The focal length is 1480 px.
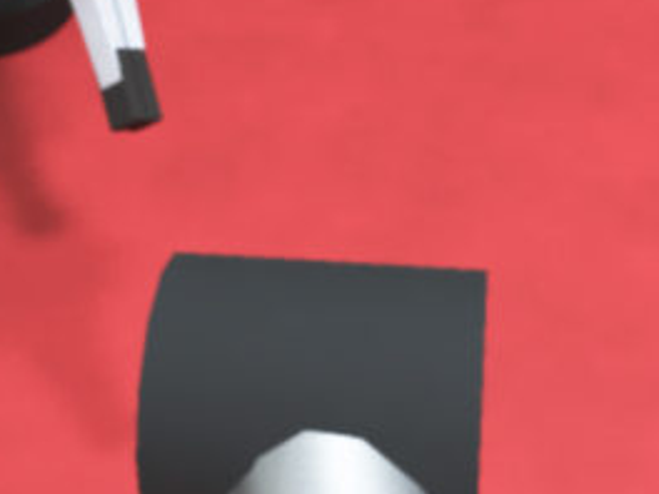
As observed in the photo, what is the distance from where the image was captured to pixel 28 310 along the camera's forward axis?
748 millimetres

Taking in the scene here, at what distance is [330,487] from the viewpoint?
0.890 feet

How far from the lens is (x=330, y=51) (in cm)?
89.0

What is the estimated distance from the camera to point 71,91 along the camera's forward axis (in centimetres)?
87.3
